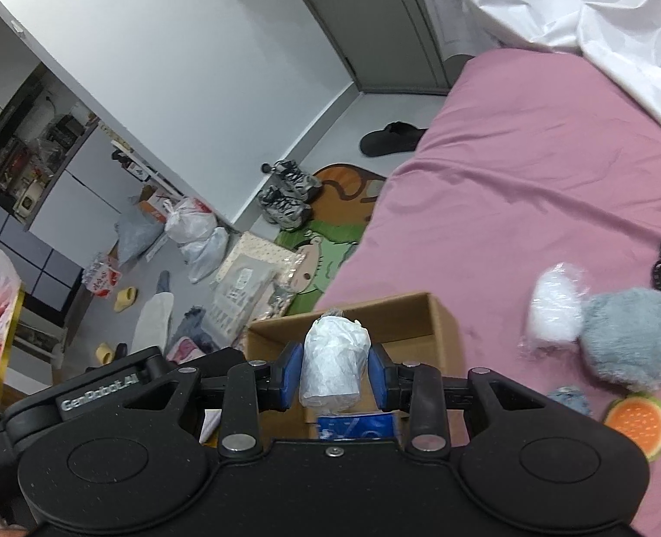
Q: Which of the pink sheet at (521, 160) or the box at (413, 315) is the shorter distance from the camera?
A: the box
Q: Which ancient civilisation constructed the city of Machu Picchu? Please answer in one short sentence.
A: Machu Picchu was constructed by the Inca civilisation.
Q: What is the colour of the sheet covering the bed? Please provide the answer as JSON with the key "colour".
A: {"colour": "pink"}
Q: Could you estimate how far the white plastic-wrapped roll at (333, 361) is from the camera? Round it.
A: 5 in
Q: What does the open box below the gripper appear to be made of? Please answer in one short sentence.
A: The open box appears to be made of cardboard.
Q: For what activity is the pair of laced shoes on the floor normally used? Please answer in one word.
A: Walking
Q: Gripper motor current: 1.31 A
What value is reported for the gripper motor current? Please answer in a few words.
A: 1.31 A
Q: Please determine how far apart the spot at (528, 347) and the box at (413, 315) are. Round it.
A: 4 in
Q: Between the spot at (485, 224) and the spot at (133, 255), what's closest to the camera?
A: the spot at (485, 224)
